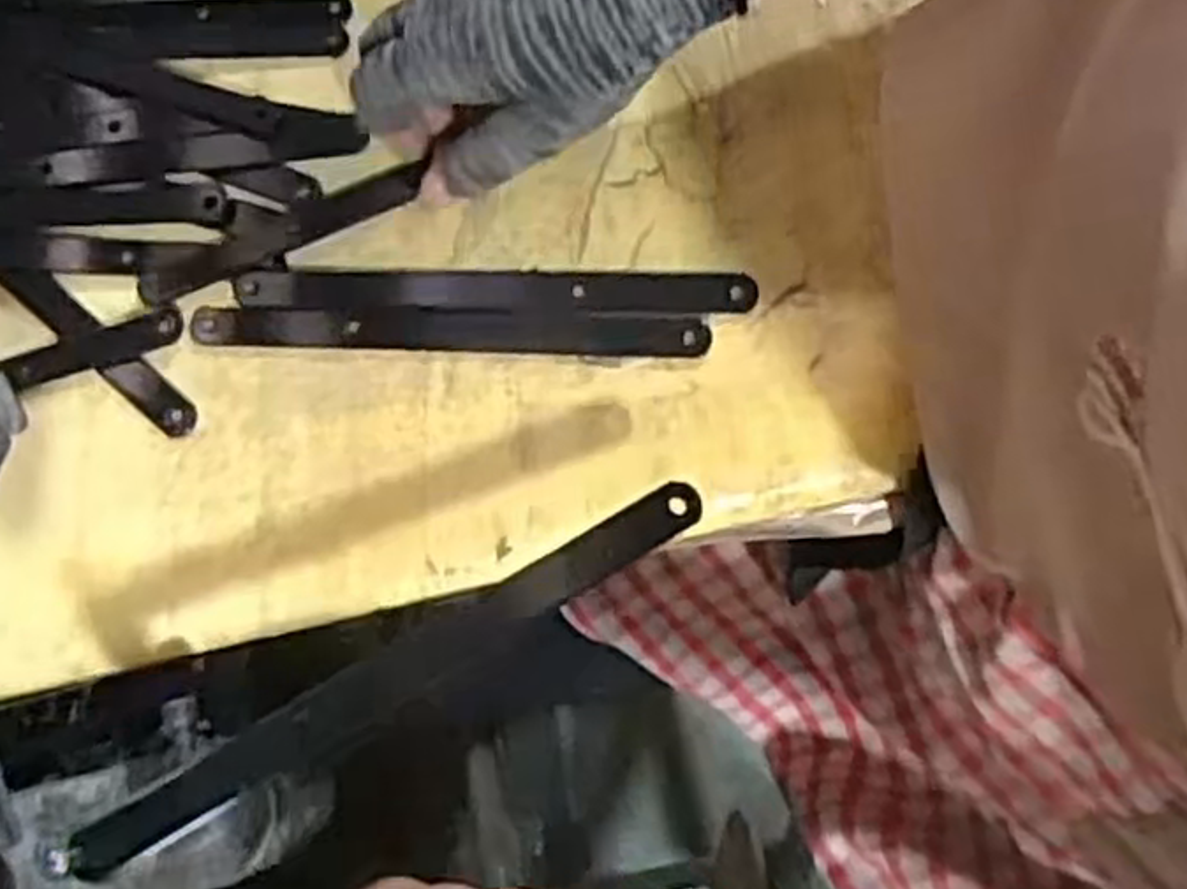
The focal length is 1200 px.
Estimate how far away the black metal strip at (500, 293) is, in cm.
46.9
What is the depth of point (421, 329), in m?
0.46
